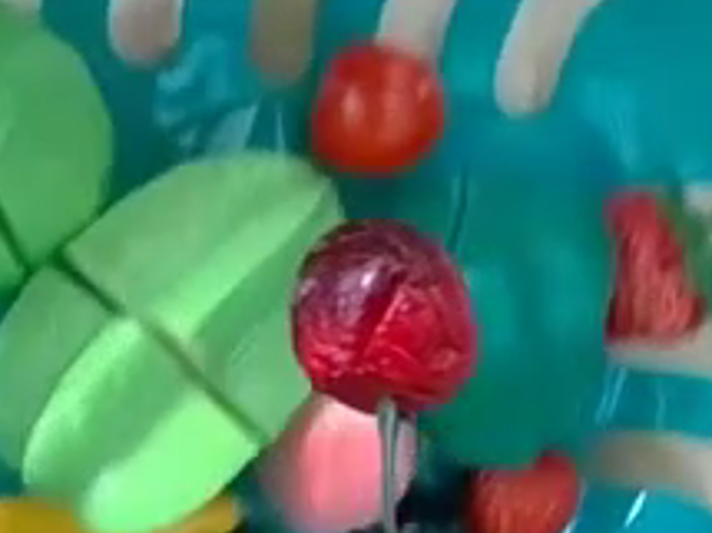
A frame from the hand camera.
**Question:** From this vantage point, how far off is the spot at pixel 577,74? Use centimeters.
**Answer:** 22.6 centimeters

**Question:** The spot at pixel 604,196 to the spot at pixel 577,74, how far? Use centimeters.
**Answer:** 2.7 centimeters

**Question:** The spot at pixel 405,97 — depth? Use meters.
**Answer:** 0.206 meters

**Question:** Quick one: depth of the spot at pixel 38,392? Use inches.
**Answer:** 7.0 inches

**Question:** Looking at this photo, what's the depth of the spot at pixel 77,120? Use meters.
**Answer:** 0.179 meters

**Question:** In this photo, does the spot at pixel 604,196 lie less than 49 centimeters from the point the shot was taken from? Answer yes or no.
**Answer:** yes

